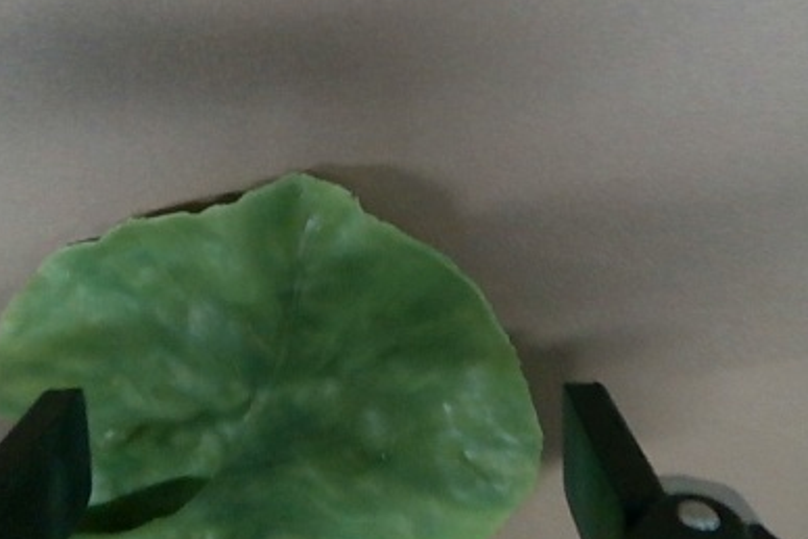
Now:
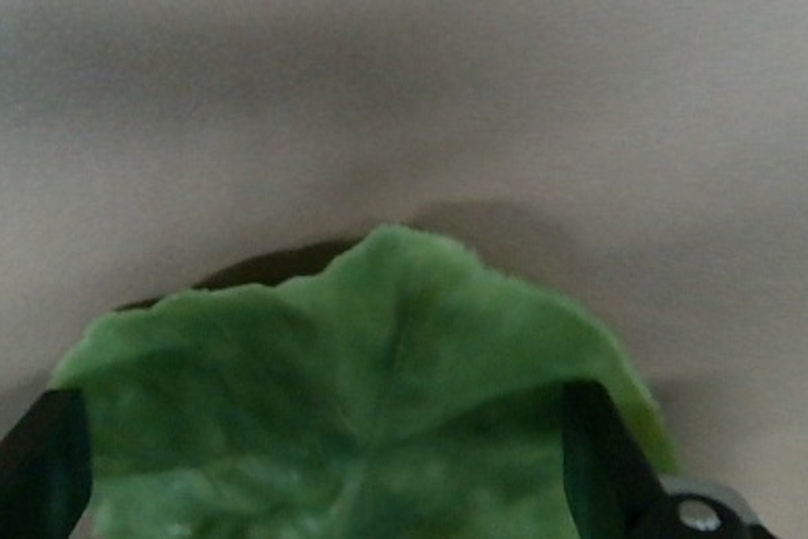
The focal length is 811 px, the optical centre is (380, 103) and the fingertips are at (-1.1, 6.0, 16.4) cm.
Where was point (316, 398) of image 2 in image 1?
[232, 318]
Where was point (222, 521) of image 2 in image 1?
[151, 427]
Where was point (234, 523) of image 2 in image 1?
[162, 428]
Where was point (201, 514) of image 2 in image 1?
[133, 422]
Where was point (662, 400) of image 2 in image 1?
[524, 348]
